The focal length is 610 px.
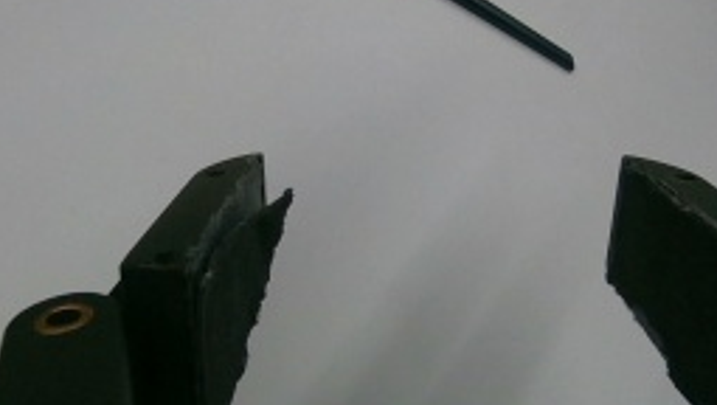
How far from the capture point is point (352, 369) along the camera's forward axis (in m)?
0.181

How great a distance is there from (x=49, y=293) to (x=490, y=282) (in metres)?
0.136

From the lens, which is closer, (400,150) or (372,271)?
(372,271)

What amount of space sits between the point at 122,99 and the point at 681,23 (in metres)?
0.228

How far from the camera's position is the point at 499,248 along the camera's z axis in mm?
199

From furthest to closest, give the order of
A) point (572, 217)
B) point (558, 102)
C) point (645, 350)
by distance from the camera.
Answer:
point (558, 102)
point (572, 217)
point (645, 350)

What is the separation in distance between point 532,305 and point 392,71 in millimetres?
102

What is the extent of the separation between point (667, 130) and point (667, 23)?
0.188ft

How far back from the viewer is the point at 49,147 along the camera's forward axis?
21.7cm

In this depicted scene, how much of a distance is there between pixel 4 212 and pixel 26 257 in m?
0.020

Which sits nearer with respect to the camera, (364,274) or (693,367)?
(693,367)

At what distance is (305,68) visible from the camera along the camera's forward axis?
0.234m

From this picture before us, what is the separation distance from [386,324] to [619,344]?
2.80 inches

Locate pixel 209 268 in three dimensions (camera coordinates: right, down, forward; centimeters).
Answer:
(-1.8, 0.8, 7.7)

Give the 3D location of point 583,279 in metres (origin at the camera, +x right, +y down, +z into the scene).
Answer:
(0.072, 0.025, 0.194)

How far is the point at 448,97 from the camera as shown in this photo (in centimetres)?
22.8

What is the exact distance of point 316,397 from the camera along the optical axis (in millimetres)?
177

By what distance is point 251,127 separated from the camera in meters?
0.221

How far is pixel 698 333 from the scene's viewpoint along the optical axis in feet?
0.257

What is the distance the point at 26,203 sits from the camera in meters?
0.207

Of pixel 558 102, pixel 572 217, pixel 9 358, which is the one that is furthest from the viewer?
pixel 558 102

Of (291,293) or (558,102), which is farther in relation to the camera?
(558,102)

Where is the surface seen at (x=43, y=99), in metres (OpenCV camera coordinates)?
(-0.115, -0.038, 0.227)
